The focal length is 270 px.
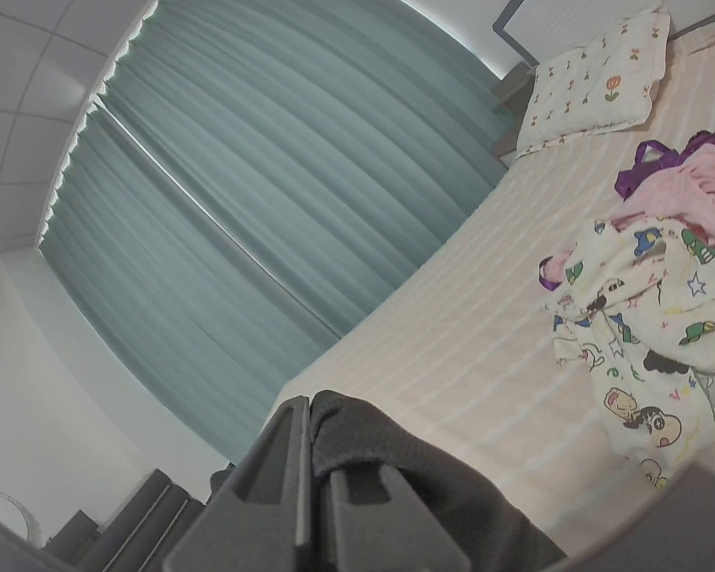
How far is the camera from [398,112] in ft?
4.186

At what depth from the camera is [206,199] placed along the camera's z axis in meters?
1.414

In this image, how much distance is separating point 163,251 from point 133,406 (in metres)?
1.354

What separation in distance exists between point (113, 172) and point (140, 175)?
29.9 centimetres

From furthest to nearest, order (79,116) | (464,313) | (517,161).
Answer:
(79,116)
(517,161)
(464,313)

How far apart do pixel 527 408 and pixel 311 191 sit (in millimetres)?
1346

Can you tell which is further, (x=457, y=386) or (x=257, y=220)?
(x=257, y=220)

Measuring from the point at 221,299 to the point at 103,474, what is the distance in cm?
171.8

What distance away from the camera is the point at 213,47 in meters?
1.131

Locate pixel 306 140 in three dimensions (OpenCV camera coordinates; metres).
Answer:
(-0.252, -0.777, 1.319)

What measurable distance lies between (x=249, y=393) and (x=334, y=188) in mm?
1544

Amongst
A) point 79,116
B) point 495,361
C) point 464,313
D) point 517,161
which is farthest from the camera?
point 79,116

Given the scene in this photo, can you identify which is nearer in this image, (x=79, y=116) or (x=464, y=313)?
(x=464, y=313)

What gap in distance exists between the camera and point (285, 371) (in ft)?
5.743

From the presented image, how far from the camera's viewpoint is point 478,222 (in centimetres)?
96.9

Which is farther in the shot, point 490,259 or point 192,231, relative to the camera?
point 192,231

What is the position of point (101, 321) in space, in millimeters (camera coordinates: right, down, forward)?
(-2154, 368, 1708)

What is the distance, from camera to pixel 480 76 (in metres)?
1.211

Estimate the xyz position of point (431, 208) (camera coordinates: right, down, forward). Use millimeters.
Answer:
(403, -403, 1419)

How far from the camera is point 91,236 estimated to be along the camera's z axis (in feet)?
4.915

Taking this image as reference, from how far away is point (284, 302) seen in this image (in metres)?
1.589

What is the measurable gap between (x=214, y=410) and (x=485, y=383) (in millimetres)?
2179

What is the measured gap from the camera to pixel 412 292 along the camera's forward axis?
102.2 centimetres
